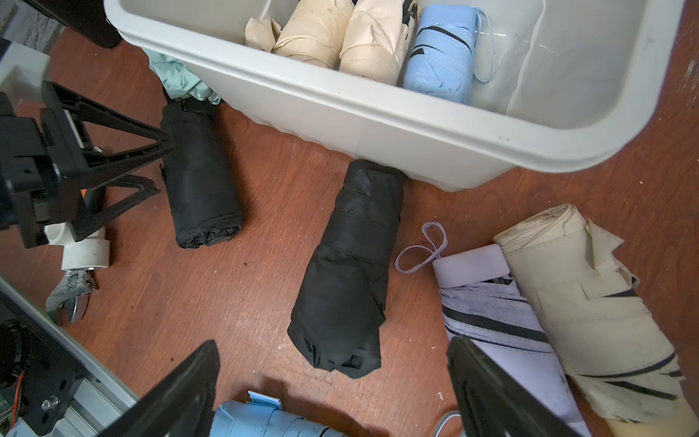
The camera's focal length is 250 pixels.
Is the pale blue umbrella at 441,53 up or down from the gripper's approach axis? up
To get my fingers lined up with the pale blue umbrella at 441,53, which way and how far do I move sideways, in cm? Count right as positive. 9.1
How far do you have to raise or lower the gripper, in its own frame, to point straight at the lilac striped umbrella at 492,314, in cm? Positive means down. 5.5
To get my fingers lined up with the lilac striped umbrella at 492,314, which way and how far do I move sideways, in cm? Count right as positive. 11.3
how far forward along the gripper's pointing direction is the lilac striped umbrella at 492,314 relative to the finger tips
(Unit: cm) 7.1
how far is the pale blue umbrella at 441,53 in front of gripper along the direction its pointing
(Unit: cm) 20.0
